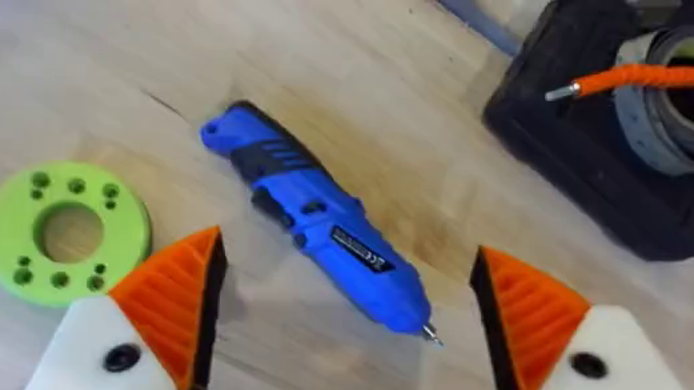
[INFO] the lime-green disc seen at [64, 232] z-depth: 308 millimeters
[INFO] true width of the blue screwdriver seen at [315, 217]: 52 millimeters
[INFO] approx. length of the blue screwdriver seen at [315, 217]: 220 millimeters
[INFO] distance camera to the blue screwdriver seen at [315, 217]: 327 millimeters
